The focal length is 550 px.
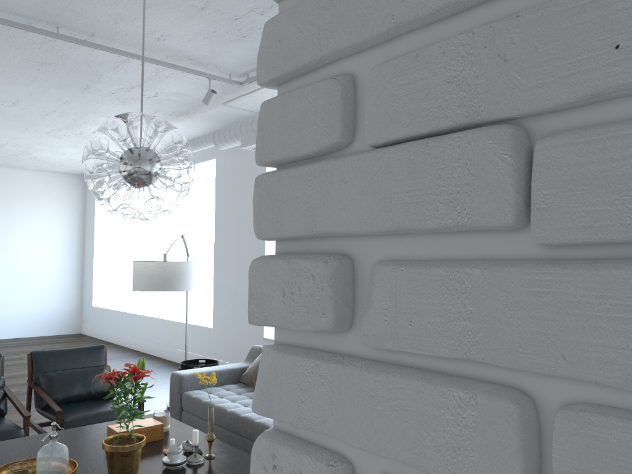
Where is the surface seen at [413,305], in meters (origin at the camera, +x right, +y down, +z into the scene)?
(0.07, 0.05, 0.37)

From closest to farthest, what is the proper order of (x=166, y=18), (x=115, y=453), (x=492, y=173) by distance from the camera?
(x=492, y=173), (x=115, y=453), (x=166, y=18)

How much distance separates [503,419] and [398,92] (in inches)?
8.8

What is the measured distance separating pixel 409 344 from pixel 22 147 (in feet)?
31.2

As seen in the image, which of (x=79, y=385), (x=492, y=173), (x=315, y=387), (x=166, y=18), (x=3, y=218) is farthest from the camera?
(x=3, y=218)

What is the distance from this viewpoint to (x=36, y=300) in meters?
10.6

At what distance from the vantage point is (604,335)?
28cm

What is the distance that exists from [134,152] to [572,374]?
2536 millimetres

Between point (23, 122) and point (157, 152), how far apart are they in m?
5.39

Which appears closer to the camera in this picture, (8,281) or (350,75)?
(350,75)

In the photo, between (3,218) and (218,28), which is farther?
(3,218)

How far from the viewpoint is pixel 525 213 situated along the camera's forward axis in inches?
12.4

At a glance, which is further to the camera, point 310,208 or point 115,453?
point 115,453

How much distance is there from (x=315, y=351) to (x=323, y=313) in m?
0.05

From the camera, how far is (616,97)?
286 millimetres

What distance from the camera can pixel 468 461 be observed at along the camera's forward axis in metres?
0.33

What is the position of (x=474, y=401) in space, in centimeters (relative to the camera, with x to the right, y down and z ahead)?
(9, 10, 33)

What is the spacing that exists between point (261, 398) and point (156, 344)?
8.54 m

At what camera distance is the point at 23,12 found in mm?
3881

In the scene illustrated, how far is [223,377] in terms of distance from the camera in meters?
4.76

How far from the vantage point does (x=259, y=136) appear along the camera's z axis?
50cm

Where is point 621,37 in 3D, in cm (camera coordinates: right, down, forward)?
(15, -10, 28)

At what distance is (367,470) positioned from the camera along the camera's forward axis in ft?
1.34
